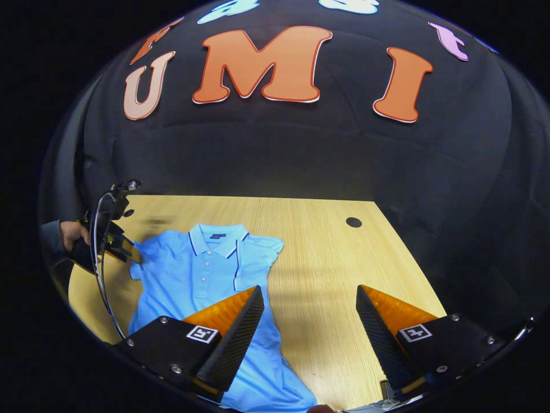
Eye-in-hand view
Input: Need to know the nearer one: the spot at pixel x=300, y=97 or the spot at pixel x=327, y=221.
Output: spot at pixel x=300, y=97
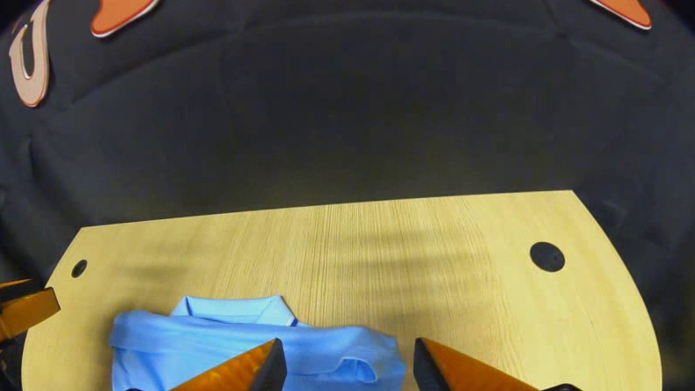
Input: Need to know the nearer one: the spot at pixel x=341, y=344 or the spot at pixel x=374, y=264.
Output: spot at pixel x=341, y=344
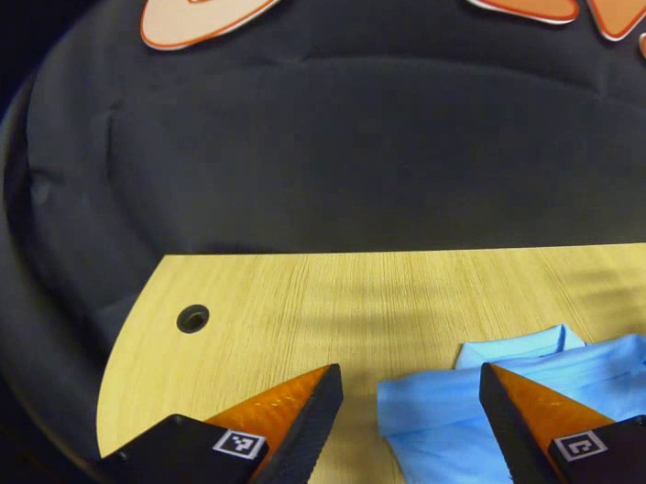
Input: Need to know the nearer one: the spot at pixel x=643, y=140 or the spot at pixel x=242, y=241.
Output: spot at pixel x=643, y=140
